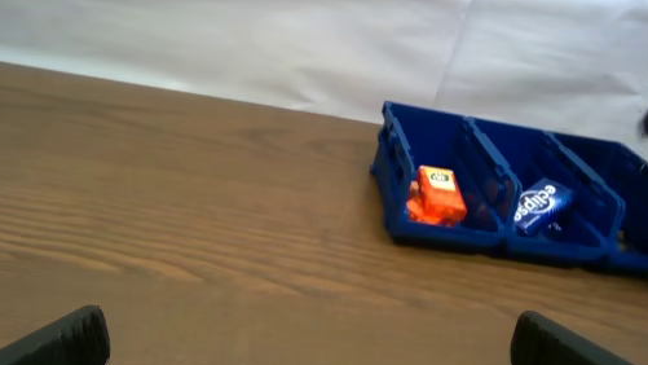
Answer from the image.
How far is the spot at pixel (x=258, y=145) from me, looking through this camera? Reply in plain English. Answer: Maybe 51.1 centimetres.
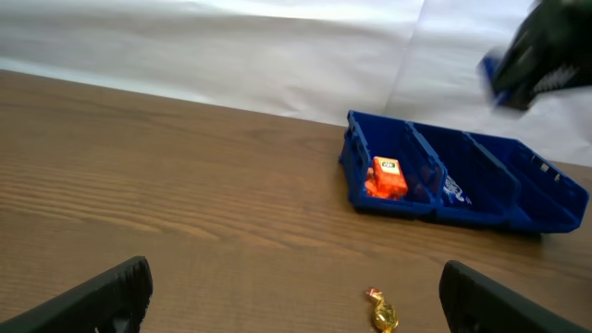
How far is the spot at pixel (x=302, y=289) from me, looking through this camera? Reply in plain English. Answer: Maybe 28.3 centimetres.
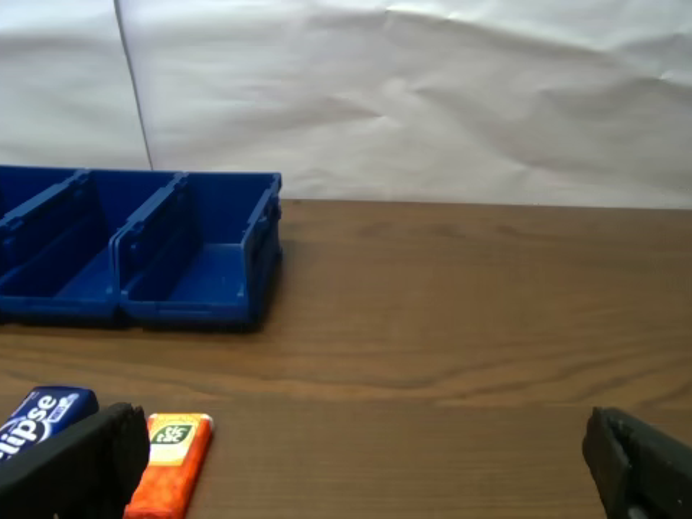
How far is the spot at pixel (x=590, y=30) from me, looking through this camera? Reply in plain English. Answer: Maybe 50.0 centimetres.
